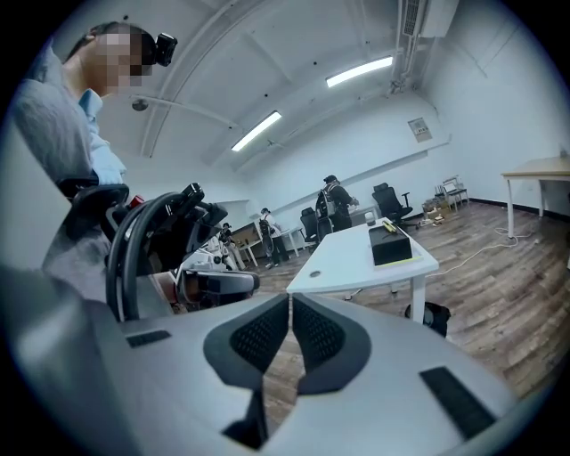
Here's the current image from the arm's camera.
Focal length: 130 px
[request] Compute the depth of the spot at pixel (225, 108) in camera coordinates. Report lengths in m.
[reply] Somewhere near 1.886 m.
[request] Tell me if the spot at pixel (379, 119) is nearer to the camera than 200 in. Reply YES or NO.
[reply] YES.
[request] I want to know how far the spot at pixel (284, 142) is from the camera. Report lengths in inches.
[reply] 132.8 in.
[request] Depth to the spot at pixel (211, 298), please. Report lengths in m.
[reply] I'd say 0.200 m.
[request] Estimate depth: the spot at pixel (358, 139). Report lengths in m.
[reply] Roughly 2.624 m.
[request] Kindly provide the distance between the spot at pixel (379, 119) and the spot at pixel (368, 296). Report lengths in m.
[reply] About 3.634 m apart.
